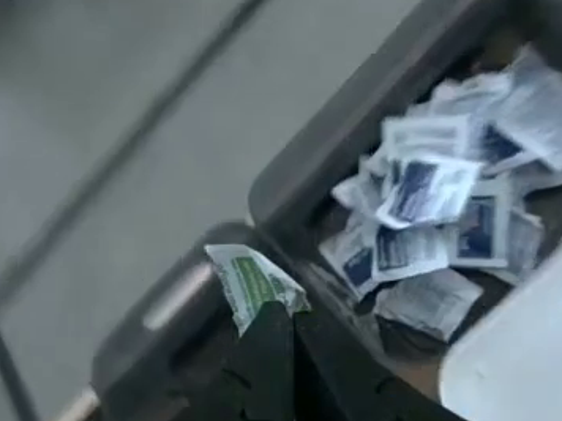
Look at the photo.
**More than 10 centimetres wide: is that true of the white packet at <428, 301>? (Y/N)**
N

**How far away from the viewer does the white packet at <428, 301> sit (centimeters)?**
Approximately 30.0 centimetres

